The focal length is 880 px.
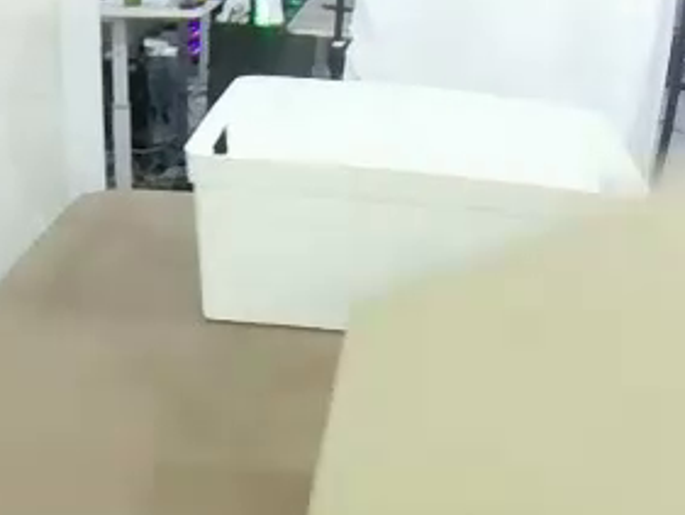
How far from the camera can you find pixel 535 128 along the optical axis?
0.848m

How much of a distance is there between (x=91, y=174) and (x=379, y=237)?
1510 mm

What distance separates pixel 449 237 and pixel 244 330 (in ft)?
0.583

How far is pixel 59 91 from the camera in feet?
6.159

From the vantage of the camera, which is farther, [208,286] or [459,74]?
[459,74]

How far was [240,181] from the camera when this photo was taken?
64.6 centimetres

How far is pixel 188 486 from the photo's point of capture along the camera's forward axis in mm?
515

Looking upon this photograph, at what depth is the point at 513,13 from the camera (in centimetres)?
250.7

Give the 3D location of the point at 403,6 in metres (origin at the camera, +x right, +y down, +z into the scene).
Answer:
(0.185, -0.744, 2.540)

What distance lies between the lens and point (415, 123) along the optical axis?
0.852 m

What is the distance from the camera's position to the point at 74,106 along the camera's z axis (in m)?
1.903

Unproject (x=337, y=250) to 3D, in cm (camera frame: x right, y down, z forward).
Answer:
(-0.3, -0.6, 66.7)

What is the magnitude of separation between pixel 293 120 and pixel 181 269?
18.3 cm

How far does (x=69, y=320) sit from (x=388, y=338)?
0.356 meters

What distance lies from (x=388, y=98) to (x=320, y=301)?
257mm

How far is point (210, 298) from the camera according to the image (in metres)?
0.696

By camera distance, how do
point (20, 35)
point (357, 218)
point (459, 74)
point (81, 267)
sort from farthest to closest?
point (459, 74) > point (20, 35) > point (81, 267) > point (357, 218)

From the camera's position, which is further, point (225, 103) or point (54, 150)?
point (54, 150)

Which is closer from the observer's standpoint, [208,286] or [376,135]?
[208,286]

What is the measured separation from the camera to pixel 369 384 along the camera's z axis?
1.327 ft

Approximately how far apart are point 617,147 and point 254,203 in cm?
33.2

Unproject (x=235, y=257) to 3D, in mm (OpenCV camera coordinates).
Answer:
(-82, -1, 677)

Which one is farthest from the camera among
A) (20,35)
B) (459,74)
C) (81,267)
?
(459,74)
